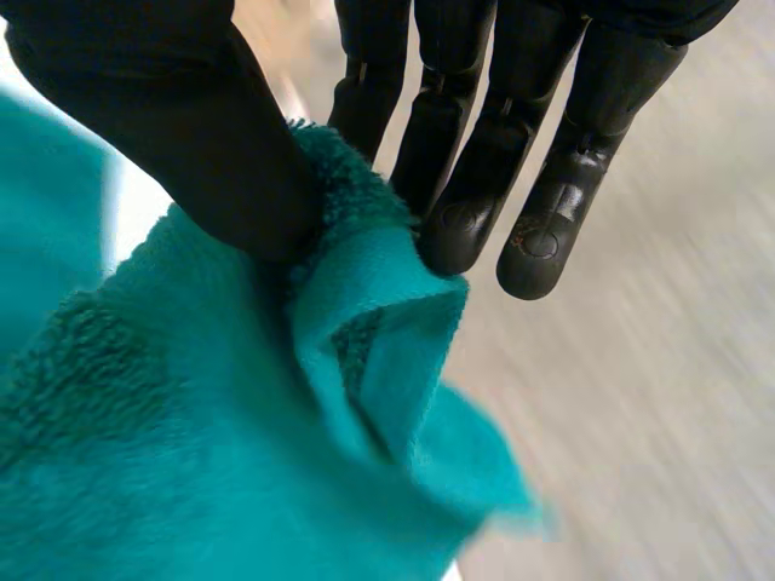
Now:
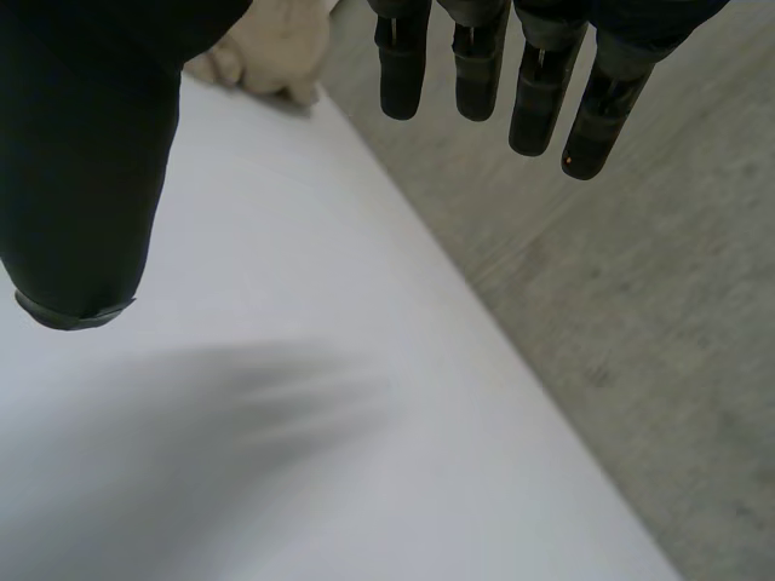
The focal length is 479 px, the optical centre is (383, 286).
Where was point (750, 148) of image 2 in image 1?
[646, 263]
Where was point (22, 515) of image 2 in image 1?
out of view
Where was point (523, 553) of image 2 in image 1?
out of view
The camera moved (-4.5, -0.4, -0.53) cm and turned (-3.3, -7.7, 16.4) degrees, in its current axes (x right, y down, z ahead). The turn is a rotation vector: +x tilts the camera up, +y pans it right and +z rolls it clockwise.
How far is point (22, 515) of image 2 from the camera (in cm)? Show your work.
Same point in image 1: out of view, so can't triangulate
Estimated depth: about 16.9 cm
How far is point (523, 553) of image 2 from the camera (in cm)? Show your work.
Same point in image 1: out of view, so can't triangulate
Estimated depth: about 36.4 cm
